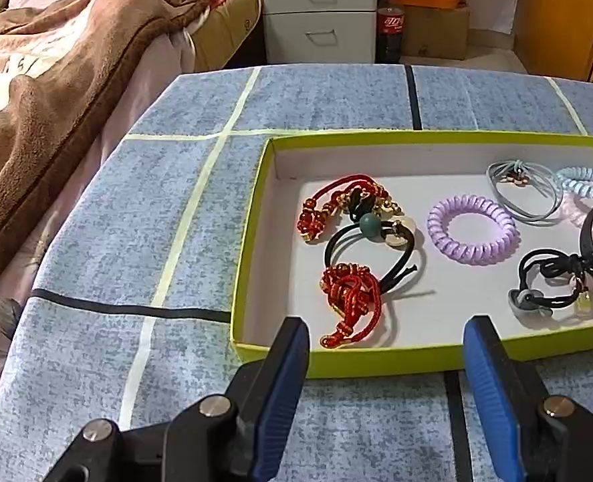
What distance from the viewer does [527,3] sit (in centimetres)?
123.9

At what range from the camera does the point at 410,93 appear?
34.5 centimetres

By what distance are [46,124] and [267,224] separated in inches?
19.12

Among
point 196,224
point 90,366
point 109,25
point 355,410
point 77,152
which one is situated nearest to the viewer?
point 355,410

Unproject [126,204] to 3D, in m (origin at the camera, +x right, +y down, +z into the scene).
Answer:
(-0.127, -0.025, 0.285)

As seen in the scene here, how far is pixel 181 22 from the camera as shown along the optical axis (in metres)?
0.870

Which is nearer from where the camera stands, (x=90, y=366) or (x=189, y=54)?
(x=90, y=366)

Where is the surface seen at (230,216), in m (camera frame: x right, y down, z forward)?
(-0.043, -0.015, 0.264)

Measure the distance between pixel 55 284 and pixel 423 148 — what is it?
10.27 inches

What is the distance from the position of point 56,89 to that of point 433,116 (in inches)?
24.83

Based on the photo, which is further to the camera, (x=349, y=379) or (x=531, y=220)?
(x=531, y=220)

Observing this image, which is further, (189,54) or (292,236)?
(189,54)

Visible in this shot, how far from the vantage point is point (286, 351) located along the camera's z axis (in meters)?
0.102

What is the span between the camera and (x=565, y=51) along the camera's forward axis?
37.47 inches

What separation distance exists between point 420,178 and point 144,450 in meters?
0.241

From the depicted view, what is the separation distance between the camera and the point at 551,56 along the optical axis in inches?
42.43

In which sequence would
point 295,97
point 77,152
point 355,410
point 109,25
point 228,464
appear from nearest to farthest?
point 228,464 < point 355,410 < point 295,97 < point 77,152 < point 109,25

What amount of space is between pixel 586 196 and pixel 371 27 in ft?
3.990

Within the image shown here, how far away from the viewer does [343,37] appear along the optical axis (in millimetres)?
1262

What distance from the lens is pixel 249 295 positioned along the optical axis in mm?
200

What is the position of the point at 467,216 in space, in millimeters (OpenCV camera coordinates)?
(105, -15, 238)

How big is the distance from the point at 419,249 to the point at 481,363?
0.450ft

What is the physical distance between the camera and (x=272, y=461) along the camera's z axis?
7.7 cm
